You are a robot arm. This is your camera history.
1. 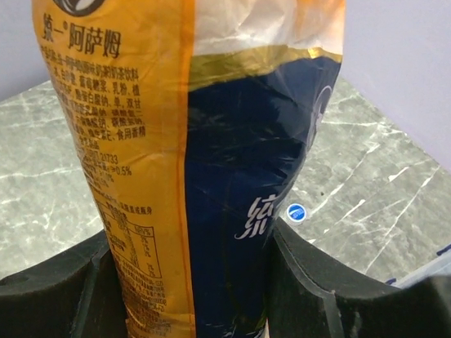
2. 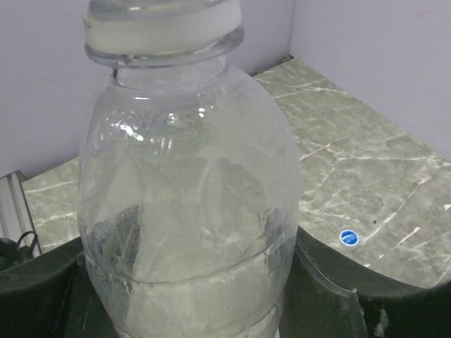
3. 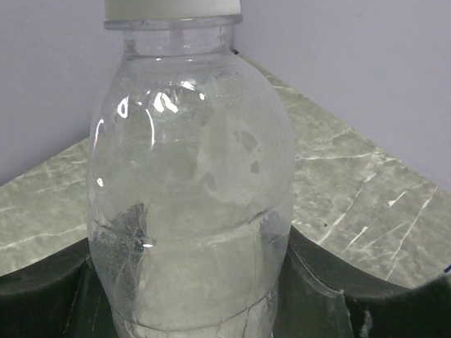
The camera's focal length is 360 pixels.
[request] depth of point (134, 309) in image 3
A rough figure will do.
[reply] 0.08 m
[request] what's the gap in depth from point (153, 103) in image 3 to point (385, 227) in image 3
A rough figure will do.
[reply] 0.52 m
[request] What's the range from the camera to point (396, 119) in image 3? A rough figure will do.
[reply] 0.64 m
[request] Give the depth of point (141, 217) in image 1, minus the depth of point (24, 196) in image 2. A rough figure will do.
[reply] -0.61 m
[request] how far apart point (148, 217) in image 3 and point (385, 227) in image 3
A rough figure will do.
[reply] 0.60 m
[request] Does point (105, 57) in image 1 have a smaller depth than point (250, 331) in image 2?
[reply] Yes
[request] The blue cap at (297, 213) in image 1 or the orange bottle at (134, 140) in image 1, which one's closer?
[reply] The orange bottle
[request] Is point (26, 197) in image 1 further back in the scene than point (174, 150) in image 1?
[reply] Yes
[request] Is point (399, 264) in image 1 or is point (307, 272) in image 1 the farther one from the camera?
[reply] Point (399, 264) in image 1
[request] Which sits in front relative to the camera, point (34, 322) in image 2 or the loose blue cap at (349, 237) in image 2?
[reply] Point (34, 322) in image 2
